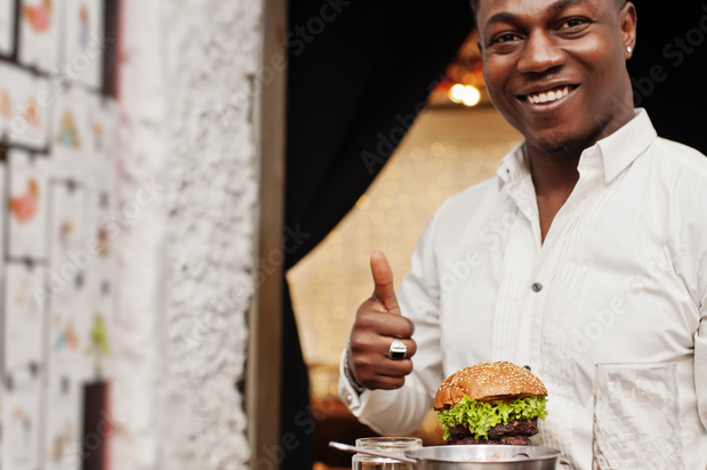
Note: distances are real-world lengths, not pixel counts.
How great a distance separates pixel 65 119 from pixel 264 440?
4.40 ft

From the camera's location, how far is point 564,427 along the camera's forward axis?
1352 mm

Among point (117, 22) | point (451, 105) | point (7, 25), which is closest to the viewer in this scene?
point (7, 25)

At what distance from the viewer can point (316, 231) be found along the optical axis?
3.45 meters

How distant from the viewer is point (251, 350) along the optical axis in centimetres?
312

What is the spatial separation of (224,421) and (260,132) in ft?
3.43

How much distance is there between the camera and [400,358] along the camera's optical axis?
1.39 m

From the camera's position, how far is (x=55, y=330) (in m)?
2.46

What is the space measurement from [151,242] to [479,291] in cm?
143

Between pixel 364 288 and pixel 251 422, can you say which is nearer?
pixel 251 422

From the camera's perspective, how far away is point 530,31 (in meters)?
1.44

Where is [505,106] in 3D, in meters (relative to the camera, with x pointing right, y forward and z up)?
(0.25, 1.50, 0.21)

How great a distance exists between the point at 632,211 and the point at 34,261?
1.63 m

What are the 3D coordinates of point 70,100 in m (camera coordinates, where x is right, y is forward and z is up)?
(-0.80, 2.55, 0.38)

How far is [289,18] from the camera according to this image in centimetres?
353

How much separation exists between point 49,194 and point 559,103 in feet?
5.04

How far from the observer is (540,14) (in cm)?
142

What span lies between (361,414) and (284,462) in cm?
178

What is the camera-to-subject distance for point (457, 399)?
127 cm

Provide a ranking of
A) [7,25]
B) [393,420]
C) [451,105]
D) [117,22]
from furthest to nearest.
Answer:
[451,105] → [117,22] → [7,25] → [393,420]

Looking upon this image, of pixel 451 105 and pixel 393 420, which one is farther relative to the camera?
pixel 451 105

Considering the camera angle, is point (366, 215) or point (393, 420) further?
point (366, 215)

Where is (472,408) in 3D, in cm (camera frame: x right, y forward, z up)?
(17, 124, -25)
